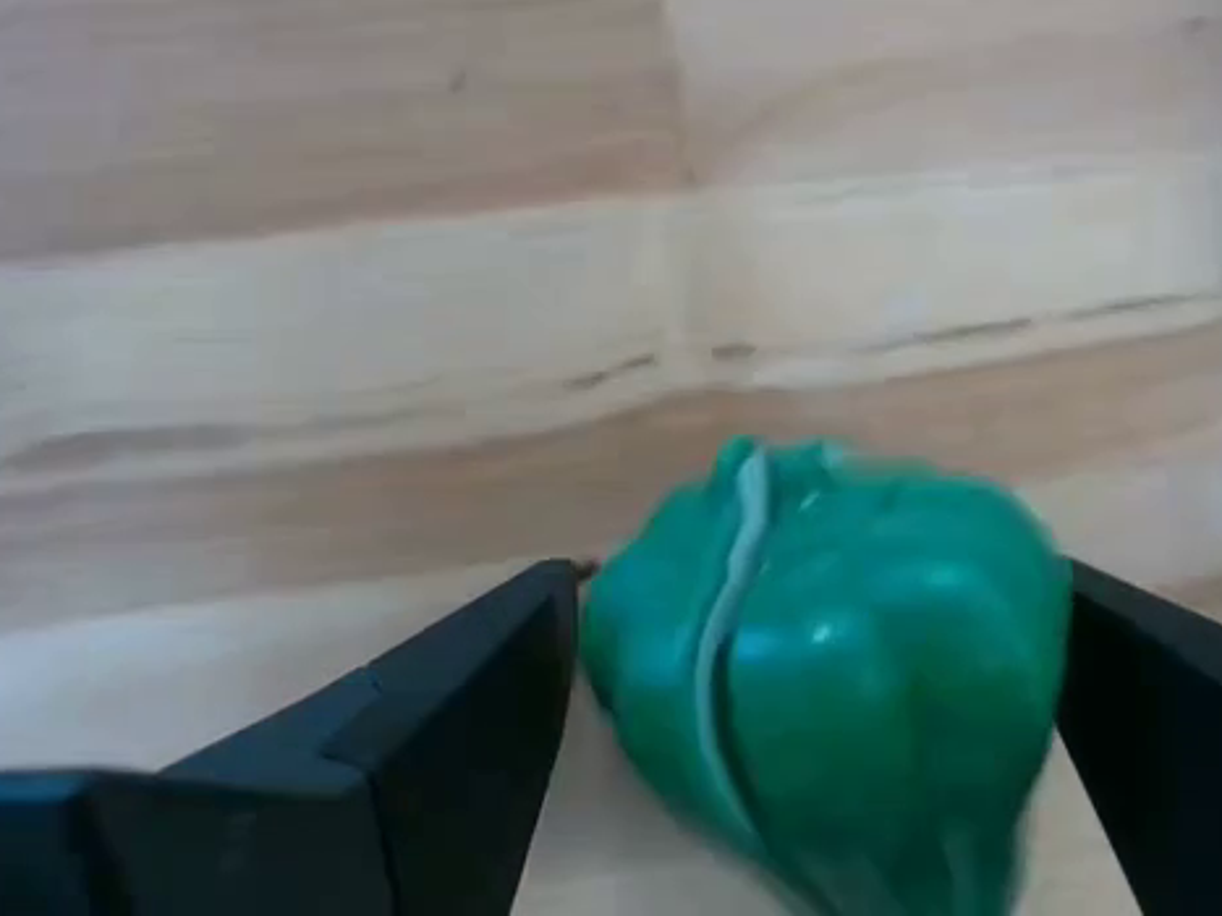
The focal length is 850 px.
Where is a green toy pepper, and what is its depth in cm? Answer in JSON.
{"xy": [830, 611], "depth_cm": 7.7}
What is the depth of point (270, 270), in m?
0.107
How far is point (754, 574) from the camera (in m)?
0.081
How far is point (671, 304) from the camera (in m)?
0.113
